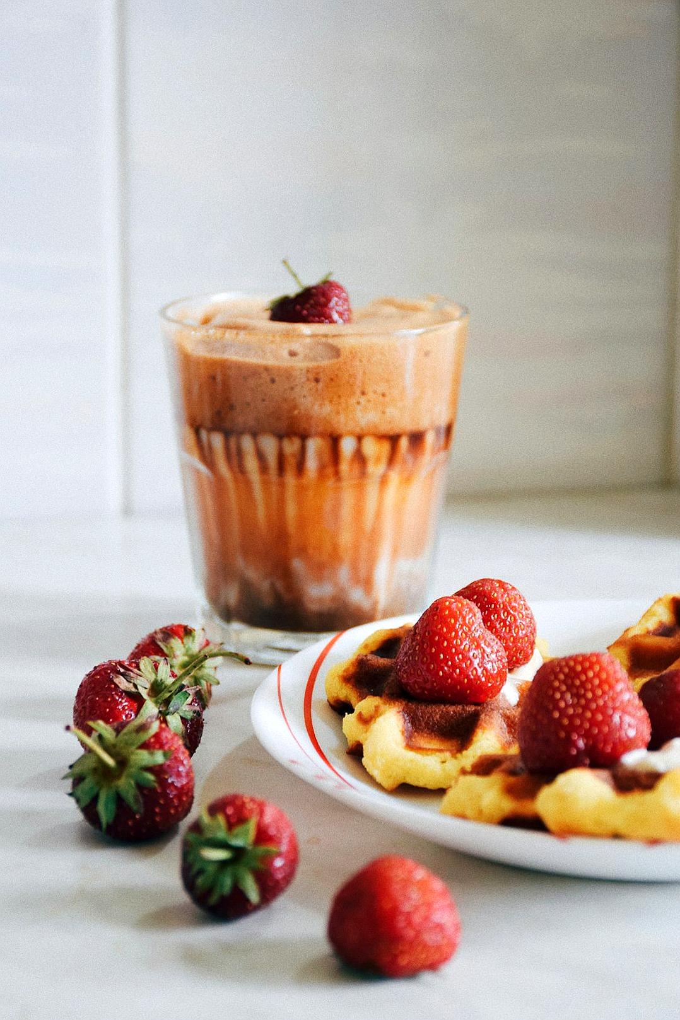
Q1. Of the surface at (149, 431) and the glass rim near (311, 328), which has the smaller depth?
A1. the glass rim near (311, 328)

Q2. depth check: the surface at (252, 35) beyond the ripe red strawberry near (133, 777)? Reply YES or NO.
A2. YES

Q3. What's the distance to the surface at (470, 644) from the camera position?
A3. about 17.3 inches

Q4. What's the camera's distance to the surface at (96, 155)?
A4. about 26.1 inches

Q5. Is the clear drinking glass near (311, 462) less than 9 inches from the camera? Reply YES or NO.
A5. NO

